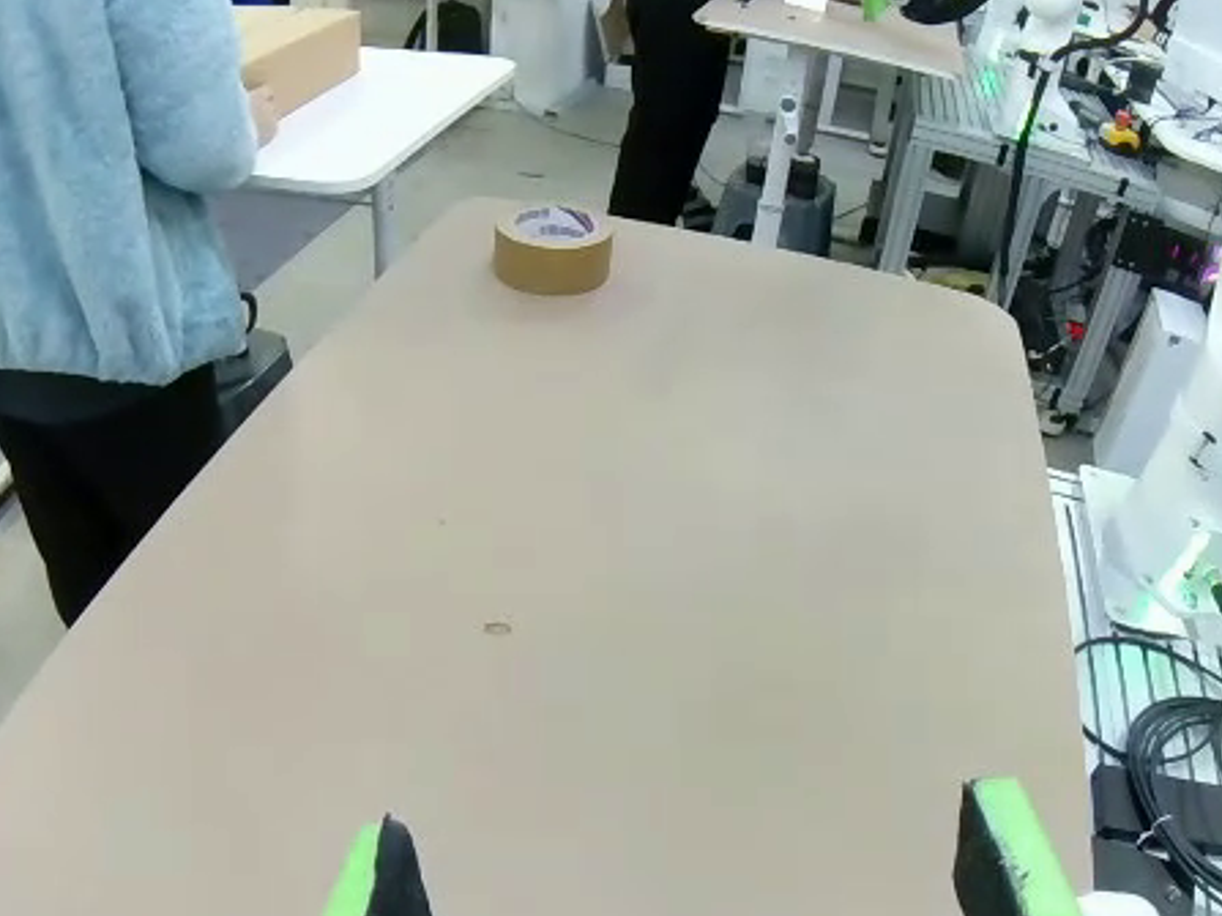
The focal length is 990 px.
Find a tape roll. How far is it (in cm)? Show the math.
Position in the image: (556, 247)
Endpoints: (492, 244), (612, 256)
Apparent size = sqrt((612 - 492)^2 + (256 - 244)^2) = 121 px
Real size ≈ 10.6 cm
Distance = focal length * real size / apparent size = 990 * 10.6 / 121 = 86.7 cm
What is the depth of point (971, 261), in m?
2.825
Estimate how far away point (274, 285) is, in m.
2.576
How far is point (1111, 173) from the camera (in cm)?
195.3
